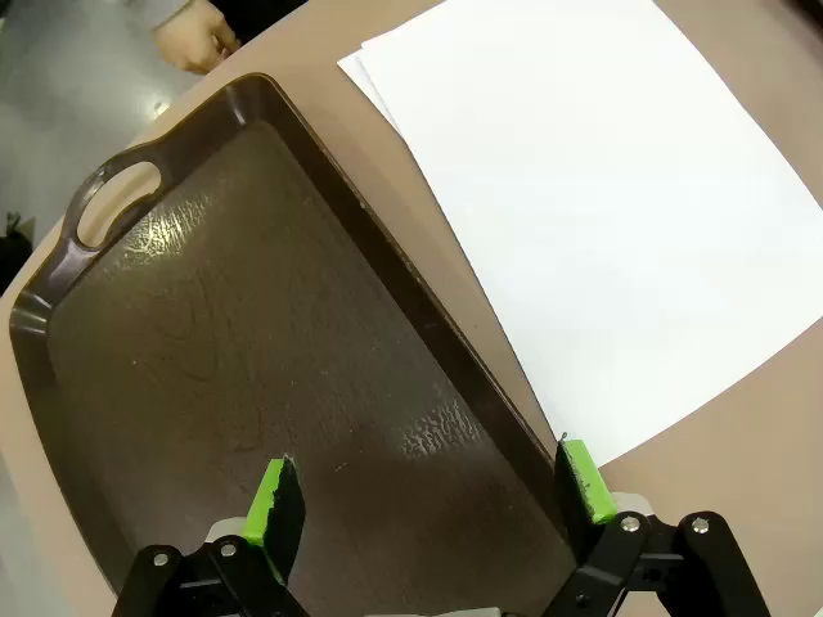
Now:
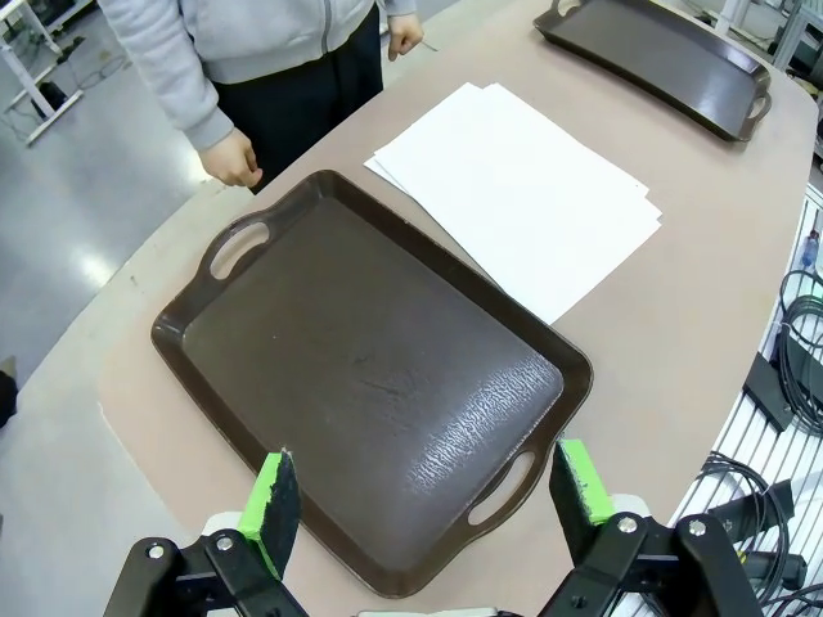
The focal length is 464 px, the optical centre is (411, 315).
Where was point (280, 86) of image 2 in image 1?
out of view
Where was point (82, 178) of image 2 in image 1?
[128, 32]
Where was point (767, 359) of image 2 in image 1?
out of view
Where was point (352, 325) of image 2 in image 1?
[241, 380]
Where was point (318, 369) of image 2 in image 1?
[183, 437]
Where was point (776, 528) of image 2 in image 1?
out of view
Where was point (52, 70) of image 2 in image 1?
out of view
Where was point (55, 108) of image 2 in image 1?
out of view
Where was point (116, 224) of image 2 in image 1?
[153, 83]
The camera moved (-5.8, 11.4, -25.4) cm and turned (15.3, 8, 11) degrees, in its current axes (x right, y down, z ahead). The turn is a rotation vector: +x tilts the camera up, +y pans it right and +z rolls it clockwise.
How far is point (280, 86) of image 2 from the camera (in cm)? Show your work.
Match in image 1: out of view, so can't triangulate
Depth by eye ≈ 66.1 cm
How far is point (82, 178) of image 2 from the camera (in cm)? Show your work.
Match in image 1: (128, 32)
Lens distortion: too large to triangulate
Depth by eye ≈ 191.8 cm
